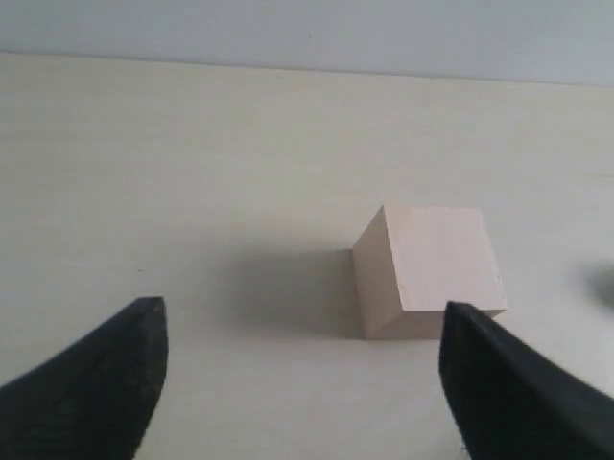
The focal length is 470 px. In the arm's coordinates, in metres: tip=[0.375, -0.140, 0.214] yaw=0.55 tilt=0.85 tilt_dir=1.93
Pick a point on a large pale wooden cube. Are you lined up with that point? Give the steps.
Large pale wooden cube: at (429, 271)
Where the gripper would land if lowered straight down: (233, 409)
Error right in the picture ≈ 0.121 m
Error up in the picture ≈ 0.084 m
Picture right, in the arm's axes = (cos(yaw), sin(yaw)) = (cos(0.55), sin(0.55)) = (0.853, 0.523)
Picture up, in the arm's axes = (-sin(yaw), cos(yaw)) = (-0.523, 0.853)
Move = error right * picture right + error up * picture up = 0.121 * (0.853, 0.523) + 0.084 * (-0.523, 0.853) = (0.059, 0.135) m
Target = tip + move = (0.375, -0.140) + (0.059, 0.135) = (0.434, -0.005) m
Length of the move = sqrt(0.059^2 + 0.135^2) = 0.147 m
Lined up (within 0.02 m)? 0.147 >= 0.02, so no
